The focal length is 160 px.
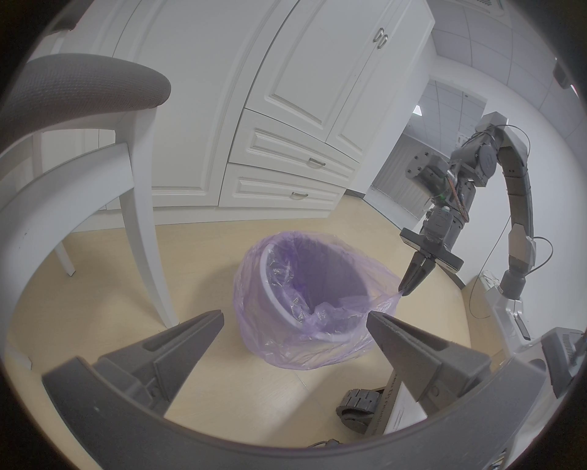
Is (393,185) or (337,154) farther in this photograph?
(393,185)

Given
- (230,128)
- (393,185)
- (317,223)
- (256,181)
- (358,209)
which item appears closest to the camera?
(230,128)

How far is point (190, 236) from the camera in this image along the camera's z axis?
0.513 metres

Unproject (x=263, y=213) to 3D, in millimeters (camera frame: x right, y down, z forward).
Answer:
(-143, -108, 757)

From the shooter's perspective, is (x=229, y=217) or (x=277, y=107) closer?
(x=277, y=107)

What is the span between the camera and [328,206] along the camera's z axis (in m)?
1.031

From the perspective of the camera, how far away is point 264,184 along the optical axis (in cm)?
63.5

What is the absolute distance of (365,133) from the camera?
73.9cm

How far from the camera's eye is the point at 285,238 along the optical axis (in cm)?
31.5

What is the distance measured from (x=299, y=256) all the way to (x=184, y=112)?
1.592ft

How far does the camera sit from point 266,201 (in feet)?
2.316

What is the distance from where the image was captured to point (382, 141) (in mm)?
1790

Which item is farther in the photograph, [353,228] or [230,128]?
[353,228]

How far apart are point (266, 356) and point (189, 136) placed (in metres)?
0.553

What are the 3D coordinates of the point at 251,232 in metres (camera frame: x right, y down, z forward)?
(-0.182, -0.013, 0.678)

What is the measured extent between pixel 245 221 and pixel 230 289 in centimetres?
36.0

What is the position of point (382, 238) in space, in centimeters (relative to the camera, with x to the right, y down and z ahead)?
(83.6, 2.9, 137.3)

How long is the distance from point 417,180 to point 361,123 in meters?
0.724

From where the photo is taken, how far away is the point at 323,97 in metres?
0.483

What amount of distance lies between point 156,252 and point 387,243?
1564 mm

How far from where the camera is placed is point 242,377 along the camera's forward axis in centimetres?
26.6

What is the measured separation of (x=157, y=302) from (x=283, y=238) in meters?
0.259

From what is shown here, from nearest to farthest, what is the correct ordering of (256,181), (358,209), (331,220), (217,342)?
(217,342), (256,181), (331,220), (358,209)
